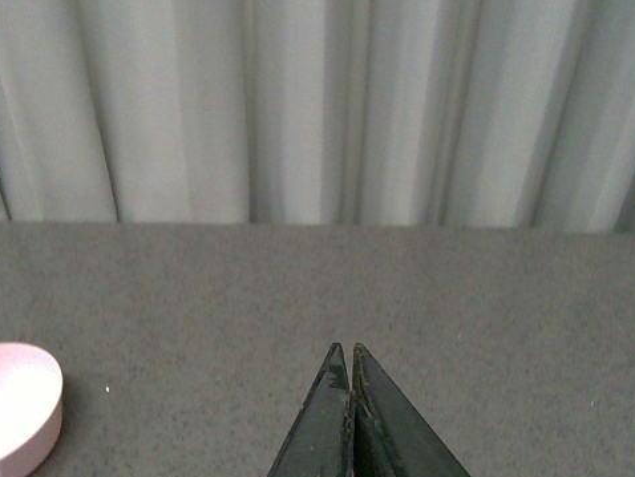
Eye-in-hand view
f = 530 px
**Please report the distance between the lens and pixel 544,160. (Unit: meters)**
It's about 0.687 meters away.

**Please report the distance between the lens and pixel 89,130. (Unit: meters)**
It's about 0.620 meters away.

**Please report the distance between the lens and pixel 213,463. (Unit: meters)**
It's about 0.394 meters away.

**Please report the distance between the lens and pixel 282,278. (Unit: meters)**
It's about 0.592 meters away.

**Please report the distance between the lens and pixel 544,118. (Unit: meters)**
It's about 0.640 meters away.

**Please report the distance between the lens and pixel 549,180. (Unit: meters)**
It's about 0.731 meters away.

